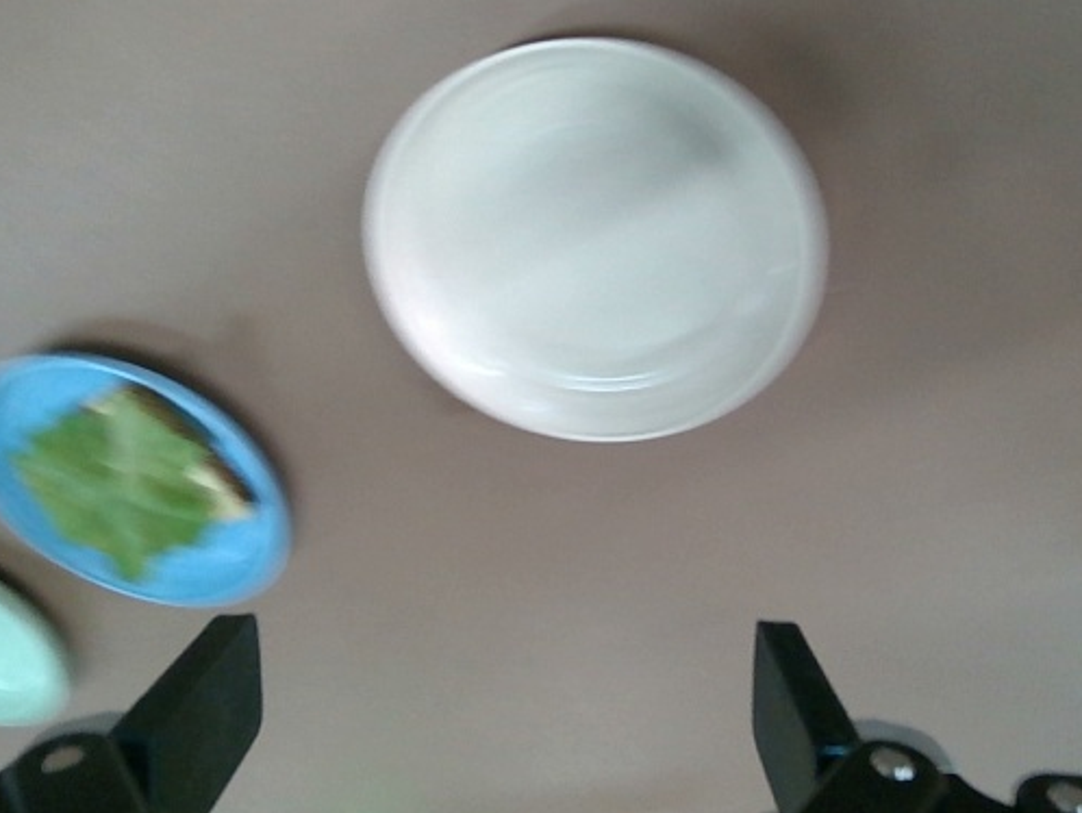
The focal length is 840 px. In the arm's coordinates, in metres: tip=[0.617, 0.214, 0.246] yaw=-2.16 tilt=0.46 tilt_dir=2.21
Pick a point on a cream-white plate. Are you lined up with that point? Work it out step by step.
Cream-white plate: at (596, 220)
Where the gripper would land: (628, 181)
Gap right in the picture ≈ -0.015 m
Gap up in the picture ≈ -0.019 m
Picture right, in the arm's axes = (cos(yaw), sin(yaw)) = (cos(-2.16), sin(-2.16)) = (-0.556, -0.831)
Picture up, in the arm's axes = (-sin(yaw), cos(yaw)) = (0.831, -0.556)
Move = gap right · picture right + gap up · picture up = -0.015 · (-0.556, -0.831) + (-0.019) · (0.831, -0.556) = (-0.007, 0.023) m
New position = tip + move = (0.617, 0.214) + (-0.007, 0.023) = (0.610, 0.237) m
Length of the move = √((-0.007)² + 0.023²) = 0.024 m
Lined up (within 0.02 m)? 0.024 ≥ 0.02, so no
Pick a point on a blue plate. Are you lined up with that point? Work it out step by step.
Blue plate: at (22, 394)
Where the gripper would land: (628, 181)
Gap right in the picture ≈ -0.344 m
Gap up in the picture ≈ -0.141 m
Picture right, in the arm's axes = (cos(yaw), sin(yaw)) = (cos(-2.16), sin(-2.16)) = (-0.556, -0.831)
Picture up, in the arm's axes = (-sin(yaw), cos(yaw)) = (0.831, -0.556)
Move = gap right · picture right + gap up · picture up = -0.344 · (-0.556, -0.831) + (-0.141) · (0.831, -0.556) = (0.074, 0.364) m
New position = tip + move = (0.617, 0.214) + (0.074, 0.364) = (0.691, 0.578) m
Length of the move = √(0.074² + 0.364²) = 0.371 m
Lined up (within 0.02 m)? 0.371 ≥ 0.02, so no
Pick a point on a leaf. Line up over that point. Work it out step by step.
Leaf: at (109, 470)
Where the gripper would land: (628, 181)
Gap right in the picture ≈ -0.295 m
Gap up in the picture ≈ -0.183 m
Picture right, in the arm's axes = (cos(yaw), sin(yaw)) = (cos(-2.16), sin(-2.16)) = (-0.556, -0.831)
Picture up, in the arm's axes = (-sin(yaw), cos(yaw)) = (0.831, -0.556)
Move = gap right · picture right + gap up · picture up = -0.295 · (-0.556, -0.831) + (-0.183) · (0.831, -0.556) = (0.012, 0.347) m
New position = tip + move = (0.617, 0.214) + (0.012, 0.347) = (0.629, 0.561) m
Length of the move = √(0.012² + 0.347²) = 0.347 m
Lined up to begin with (within 0.02 m)? 0.347 ≥ 0.02, so no
